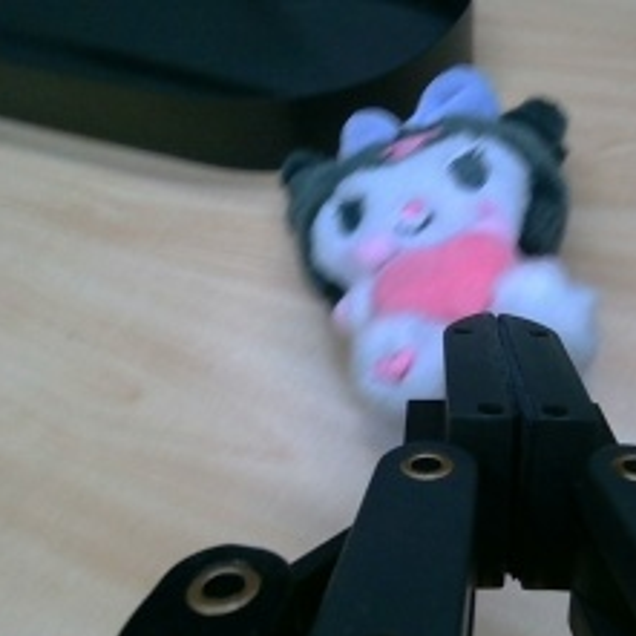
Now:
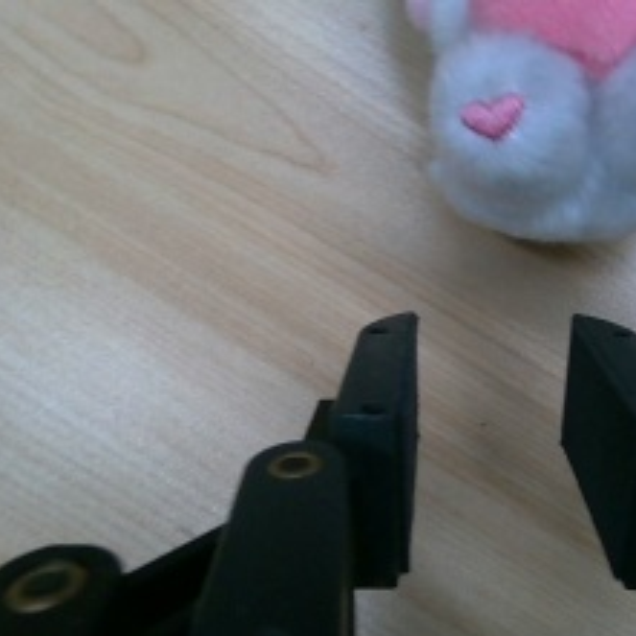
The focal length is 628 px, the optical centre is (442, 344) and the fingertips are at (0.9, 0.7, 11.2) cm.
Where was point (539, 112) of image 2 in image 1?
[423, 357]
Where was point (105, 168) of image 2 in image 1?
[94, 486]
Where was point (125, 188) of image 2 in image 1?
[110, 500]
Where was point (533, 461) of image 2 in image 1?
out of view
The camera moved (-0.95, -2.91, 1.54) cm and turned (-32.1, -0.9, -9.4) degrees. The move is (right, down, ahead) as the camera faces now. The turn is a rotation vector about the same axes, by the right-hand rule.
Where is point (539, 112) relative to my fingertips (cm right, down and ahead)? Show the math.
In image 1: (423, 357)
Lens distortion: small
Corrected for the turn = (423, 357) rotated by (32.1, 0.9, 9.4) degrees = (461, -33)
Shift in y = -33 - 112 = -145 px
Pixels from centre = -33 - 344 = -377 px
Depth = (focal length × move down - pixels from centre × move ahead) / shift = (628 × (-2.91) - (-377) × 1.54) / (-145) = (-1827.48 - (-580.58)) / (-145) = -1246.9 / (-145) = 8.6 cm
Right of the camera = (x - centre x) × depth / focal length = (539 - 442) × 8.6 / 628 = 1.3 cm
Down from the camera = (y - centre y) × depth / focal length = (112 - 344) × 8.6 / 628 = -3.2 cm
Offset = (right, down, depth) - fingertips = (1.3, -3.2, 8.6) - (0.9, 0.7, 11.2) = (0.4, -3.9, -2.6) cm
Would closing now pinch that exact spot? no
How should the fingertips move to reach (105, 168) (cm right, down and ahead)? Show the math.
In image 1: (94, 486)
Lens distortion: small
Corrected for the turn = (94, 486) rotated by (32.1, 0.9, 9.4) degrees = (98, 62)
Shift in y = 62 - 168 = -106 px
Pixels from centre = 62 - 344 = -282 px
Depth = (focal length × move down - pixels from centre × move ahead) / shift = (628 × (-2.91) - (-282) × 1.54) / (-106) = (-1827.48 - (-434.28)) / (-106) = -1393.2 / (-106) = 13.1 cm
Right of the camera = (x - centre x) × depth / focal length = (105 - 442) × 13.1 / 628 = -7.0 cm
Down from the camera = (y - centre y) × depth / focal length = (168 - 344) × 13.1 / 628 = -3.7 cm
Offset = (right, down, depth) - fingertips = (-7.0, -3.7, 13.1) - (0.9, 0.7, 11.2) = (-7.9, -4.4, 1.9) cm
Would closing now pinch that exact spot? no
